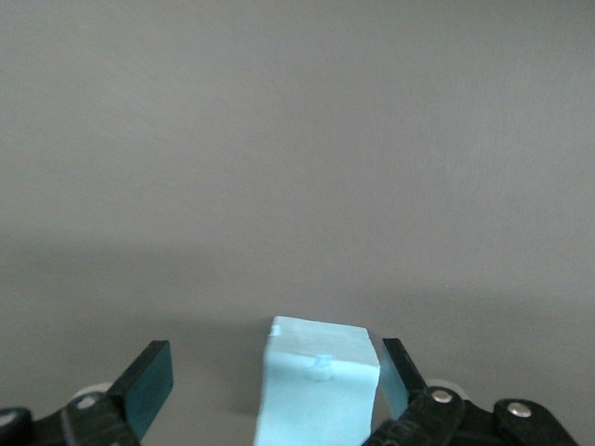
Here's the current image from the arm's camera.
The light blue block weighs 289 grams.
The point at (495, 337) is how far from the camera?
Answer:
24.9 centimetres
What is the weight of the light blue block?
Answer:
289 grams
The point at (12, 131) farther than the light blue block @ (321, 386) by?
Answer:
5.2 centimetres
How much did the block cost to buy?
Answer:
Can't tell from the photo
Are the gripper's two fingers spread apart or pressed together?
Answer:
Spread apart
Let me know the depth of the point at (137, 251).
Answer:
25.3 centimetres
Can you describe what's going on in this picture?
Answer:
A pale blue block sits at the bottom of the view, between two dark gripper fingers and nearer the right one. Behind it is a plain grey surface with soft shadows and nothing else on it.
